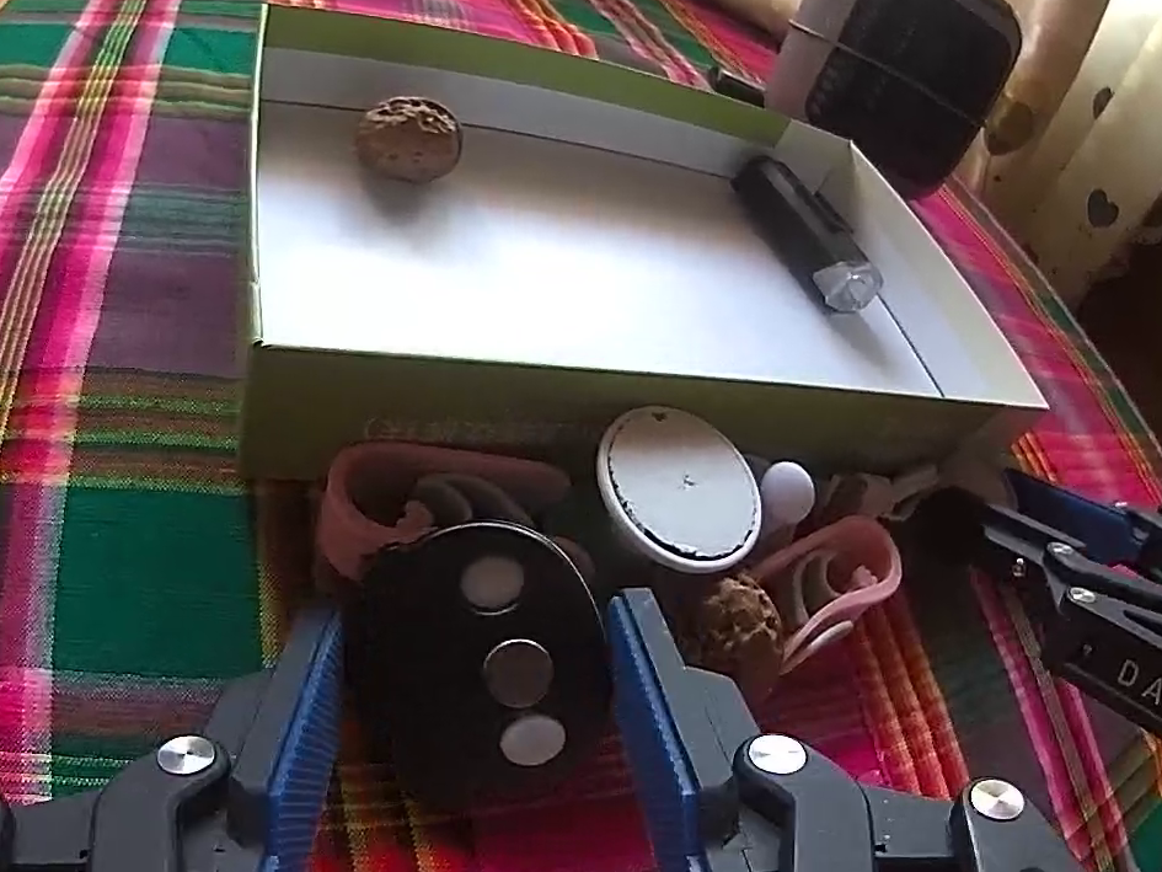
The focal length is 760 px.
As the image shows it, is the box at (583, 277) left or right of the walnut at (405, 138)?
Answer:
right
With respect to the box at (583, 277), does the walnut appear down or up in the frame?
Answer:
up
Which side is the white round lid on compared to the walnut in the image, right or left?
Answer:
right
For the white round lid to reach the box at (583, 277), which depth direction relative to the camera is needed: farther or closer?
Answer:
farther
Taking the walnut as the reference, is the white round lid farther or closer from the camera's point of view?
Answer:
closer
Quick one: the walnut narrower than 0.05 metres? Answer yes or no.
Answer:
yes
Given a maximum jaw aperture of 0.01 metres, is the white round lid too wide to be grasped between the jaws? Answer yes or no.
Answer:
yes
